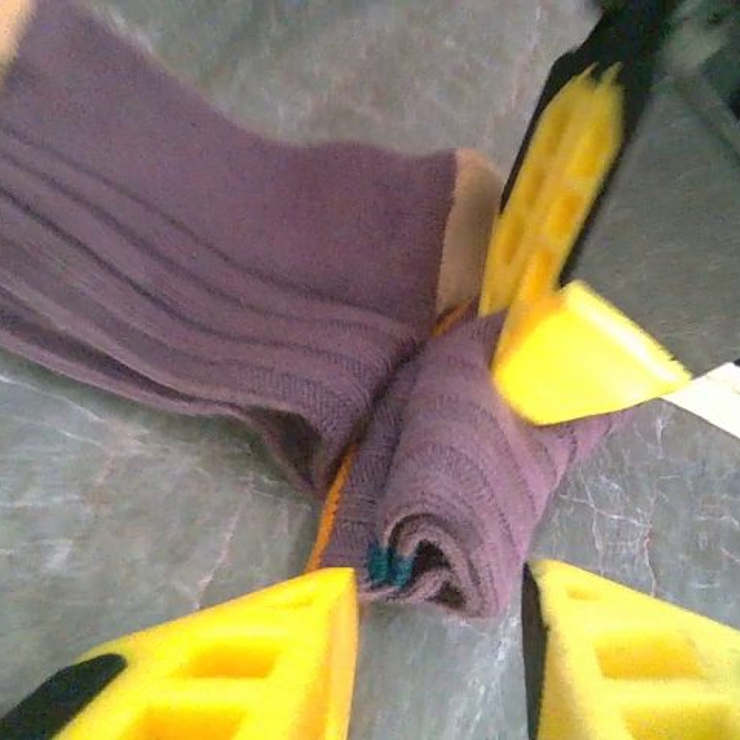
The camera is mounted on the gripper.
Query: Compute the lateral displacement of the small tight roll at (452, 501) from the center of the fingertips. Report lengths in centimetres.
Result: right by 0.3 centimeters
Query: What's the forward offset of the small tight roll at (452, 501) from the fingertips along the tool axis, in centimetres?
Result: about 1.8 centimeters
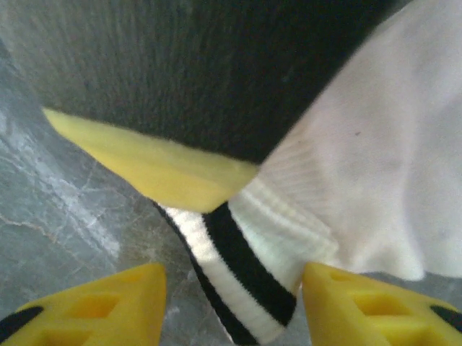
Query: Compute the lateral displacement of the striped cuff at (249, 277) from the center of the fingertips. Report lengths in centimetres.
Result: right by 0.4 centimeters
